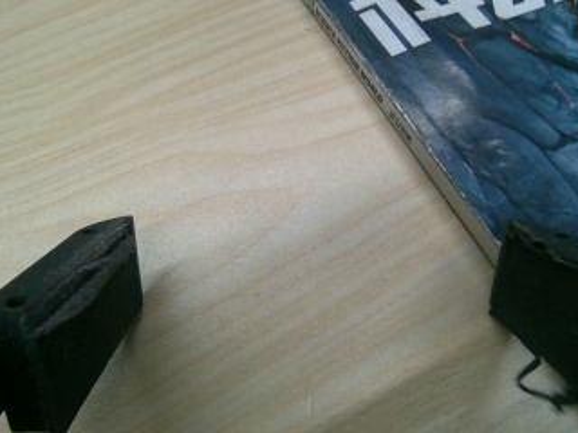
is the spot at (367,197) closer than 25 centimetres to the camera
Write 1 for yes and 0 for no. 1
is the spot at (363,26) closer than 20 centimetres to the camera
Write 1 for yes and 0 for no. 1
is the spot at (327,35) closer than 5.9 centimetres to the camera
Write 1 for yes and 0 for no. 0
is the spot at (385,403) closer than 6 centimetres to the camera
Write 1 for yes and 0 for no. 0
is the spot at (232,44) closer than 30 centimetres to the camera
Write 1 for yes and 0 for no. 1
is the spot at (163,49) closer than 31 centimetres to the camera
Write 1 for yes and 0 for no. 1
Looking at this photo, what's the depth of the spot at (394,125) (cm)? 12.3
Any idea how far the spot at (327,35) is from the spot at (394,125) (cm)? 4.5
